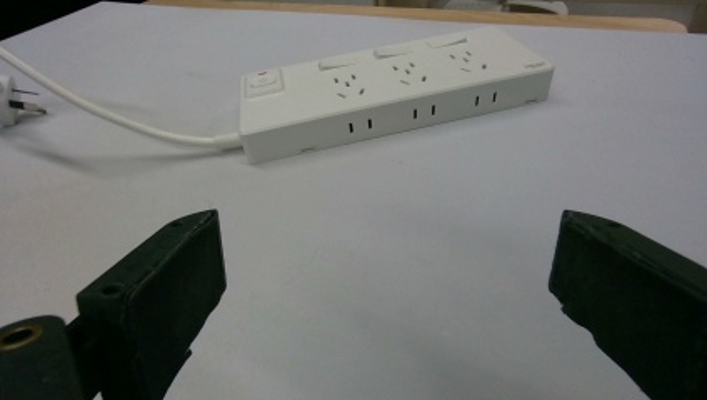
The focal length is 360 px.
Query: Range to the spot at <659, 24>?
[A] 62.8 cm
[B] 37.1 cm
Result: B
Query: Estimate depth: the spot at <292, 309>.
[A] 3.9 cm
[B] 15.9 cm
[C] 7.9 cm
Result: B
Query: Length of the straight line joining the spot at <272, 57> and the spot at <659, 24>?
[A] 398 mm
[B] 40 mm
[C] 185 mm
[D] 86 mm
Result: A
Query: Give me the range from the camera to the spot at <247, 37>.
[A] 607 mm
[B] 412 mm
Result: B
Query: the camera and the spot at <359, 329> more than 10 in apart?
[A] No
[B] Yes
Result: A
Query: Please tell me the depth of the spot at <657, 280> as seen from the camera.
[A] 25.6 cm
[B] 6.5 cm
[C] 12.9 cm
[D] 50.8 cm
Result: B
